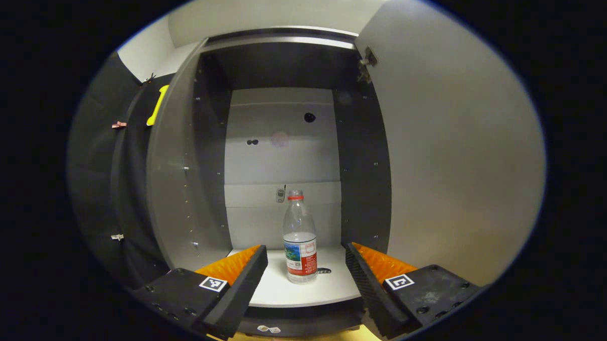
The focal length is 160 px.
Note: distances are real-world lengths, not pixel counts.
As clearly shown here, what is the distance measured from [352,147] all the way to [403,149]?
0.195m

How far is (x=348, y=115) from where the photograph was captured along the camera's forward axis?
399mm

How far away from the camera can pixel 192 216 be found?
242 mm

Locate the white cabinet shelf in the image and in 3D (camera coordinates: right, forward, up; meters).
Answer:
(330, 291), at (0.052, 0.225, -0.265)

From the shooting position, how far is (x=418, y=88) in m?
0.145

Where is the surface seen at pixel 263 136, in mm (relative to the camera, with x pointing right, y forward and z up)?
(-121, 470, 116)

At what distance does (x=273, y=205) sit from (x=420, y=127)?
0.412m

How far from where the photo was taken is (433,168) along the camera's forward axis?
146mm

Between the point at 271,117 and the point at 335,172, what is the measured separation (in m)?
0.284

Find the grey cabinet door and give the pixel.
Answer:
(451, 153)

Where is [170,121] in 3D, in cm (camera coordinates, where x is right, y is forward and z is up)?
(-21.0, 17.8, 8.7)

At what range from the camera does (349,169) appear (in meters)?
0.417

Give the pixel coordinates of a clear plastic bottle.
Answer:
(299, 238)

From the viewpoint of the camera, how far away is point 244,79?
0.404 m

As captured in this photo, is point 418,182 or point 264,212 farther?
point 264,212

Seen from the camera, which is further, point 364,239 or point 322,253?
point 322,253

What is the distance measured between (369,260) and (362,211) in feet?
0.828

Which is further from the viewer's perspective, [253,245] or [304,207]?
[253,245]

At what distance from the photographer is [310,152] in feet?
1.590

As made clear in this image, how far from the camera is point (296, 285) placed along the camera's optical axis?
10.04 inches
